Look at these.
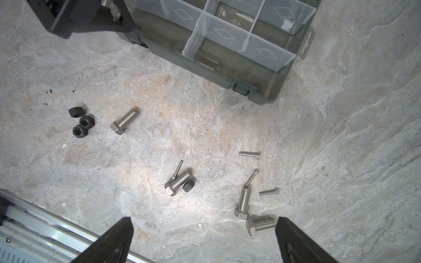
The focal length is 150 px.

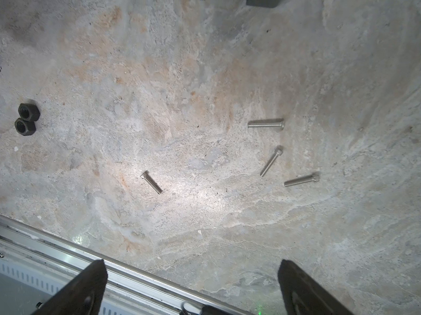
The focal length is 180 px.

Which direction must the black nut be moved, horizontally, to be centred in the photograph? right
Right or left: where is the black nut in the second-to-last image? left
